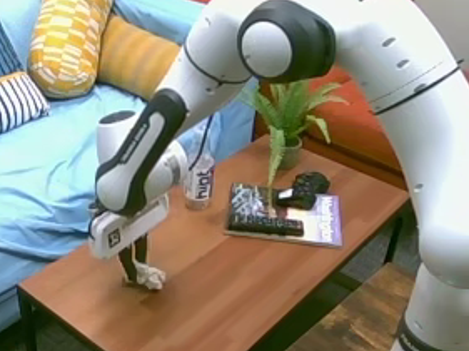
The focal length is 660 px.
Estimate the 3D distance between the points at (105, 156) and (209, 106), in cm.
26.7
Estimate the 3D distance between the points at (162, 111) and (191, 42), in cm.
10.6
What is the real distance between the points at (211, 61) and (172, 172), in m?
0.25
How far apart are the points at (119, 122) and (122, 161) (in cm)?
12.5
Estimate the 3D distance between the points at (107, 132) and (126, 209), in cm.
15.6
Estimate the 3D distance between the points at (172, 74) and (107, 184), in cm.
21.3
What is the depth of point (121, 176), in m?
1.06
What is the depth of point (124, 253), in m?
1.28
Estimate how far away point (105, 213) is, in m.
1.22
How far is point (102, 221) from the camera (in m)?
1.22
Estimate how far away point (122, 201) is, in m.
1.07
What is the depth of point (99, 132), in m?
1.17
